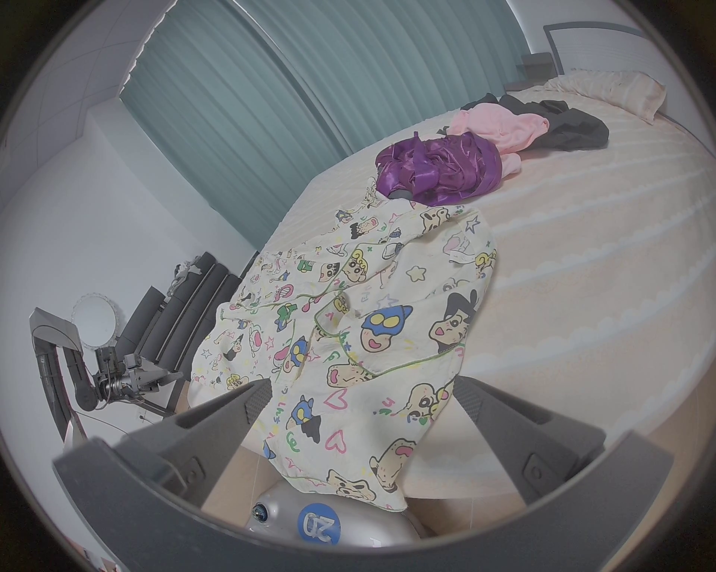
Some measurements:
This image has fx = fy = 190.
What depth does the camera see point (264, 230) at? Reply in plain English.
Point (264, 230) sits about 208.1 centimetres away.
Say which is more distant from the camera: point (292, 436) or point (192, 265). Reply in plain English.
Point (192, 265) is further.
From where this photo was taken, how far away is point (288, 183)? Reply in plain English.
About 165.8 centimetres from the camera.
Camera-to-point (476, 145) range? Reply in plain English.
The camera is 25.4 centimetres from point (476, 145).
